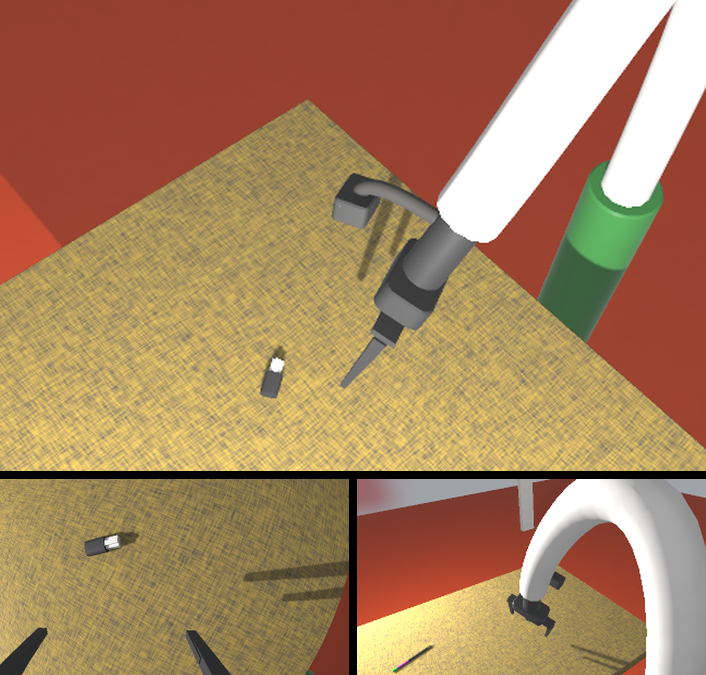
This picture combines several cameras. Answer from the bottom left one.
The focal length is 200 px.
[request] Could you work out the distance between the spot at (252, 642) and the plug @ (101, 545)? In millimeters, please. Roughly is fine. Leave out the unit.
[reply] 187
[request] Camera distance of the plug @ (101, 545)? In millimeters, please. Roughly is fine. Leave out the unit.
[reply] 193
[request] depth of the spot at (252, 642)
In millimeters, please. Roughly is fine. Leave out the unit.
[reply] 189
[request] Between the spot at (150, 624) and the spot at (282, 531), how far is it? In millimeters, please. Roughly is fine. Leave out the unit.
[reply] 174
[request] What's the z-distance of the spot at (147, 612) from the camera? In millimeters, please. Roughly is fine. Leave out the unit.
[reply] 199
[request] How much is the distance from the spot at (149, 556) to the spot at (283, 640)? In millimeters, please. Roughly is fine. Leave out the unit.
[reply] 171
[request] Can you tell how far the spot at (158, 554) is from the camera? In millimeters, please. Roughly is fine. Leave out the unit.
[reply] 200
